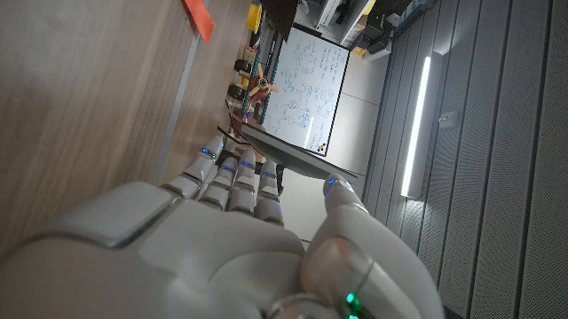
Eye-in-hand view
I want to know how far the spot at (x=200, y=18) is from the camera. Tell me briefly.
Around 9.4 inches.
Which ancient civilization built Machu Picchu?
Machu Picchu was built by the Inca civilization.
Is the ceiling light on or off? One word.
On
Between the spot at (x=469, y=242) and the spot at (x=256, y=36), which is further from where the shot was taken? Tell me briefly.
Farther: the spot at (x=469, y=242)
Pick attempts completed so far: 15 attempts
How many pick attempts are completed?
15 pick attempts have been completed.
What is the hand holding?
A thin, flat, dark object
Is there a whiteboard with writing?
Yes, there is
